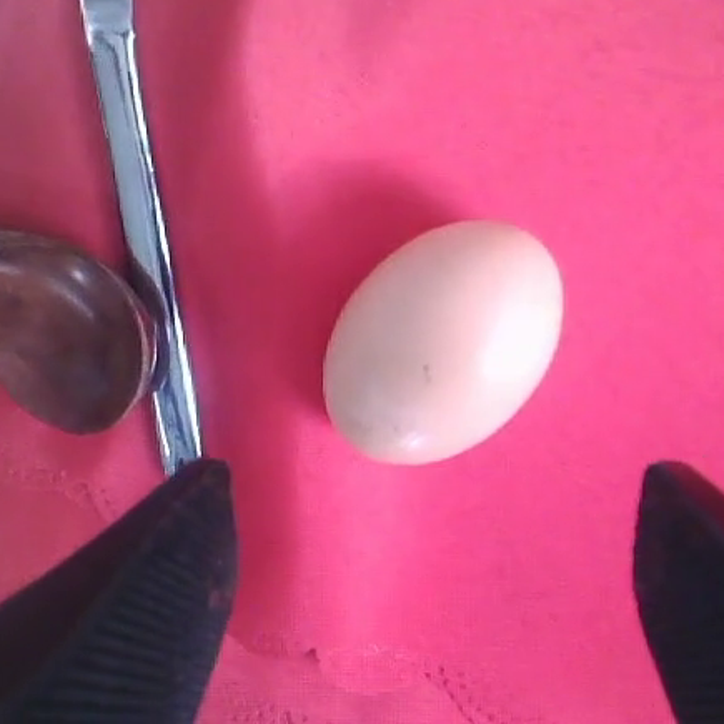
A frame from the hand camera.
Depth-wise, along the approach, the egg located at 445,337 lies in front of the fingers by 4.3 cm.
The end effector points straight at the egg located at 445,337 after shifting 0.1 cm to the right and 1.1 cm up.
